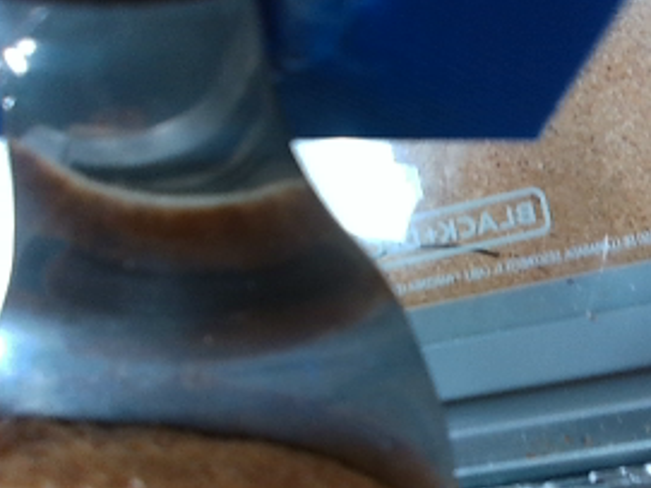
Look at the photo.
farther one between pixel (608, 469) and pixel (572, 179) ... pixel (572, 179)
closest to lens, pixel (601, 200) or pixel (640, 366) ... pixel (640, 366)
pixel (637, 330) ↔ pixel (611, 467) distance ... 3.0 centimetres
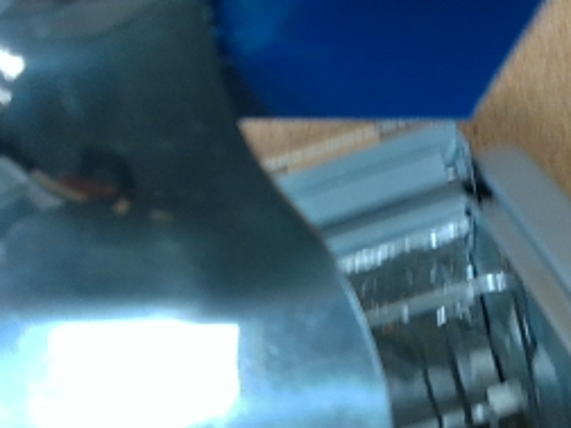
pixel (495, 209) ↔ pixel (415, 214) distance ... 2.8 centimetres
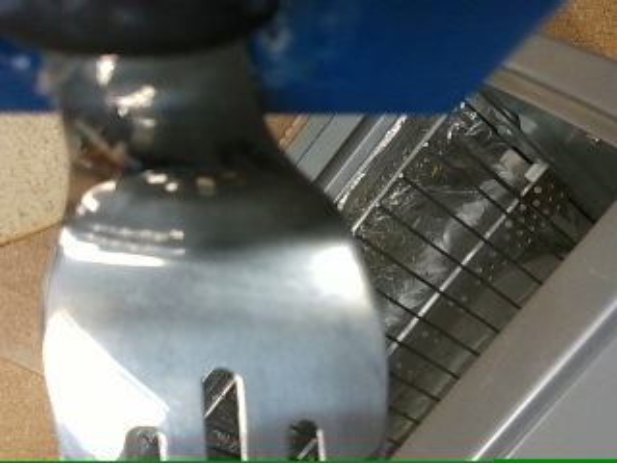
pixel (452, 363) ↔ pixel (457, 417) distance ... 20.8 centimetres
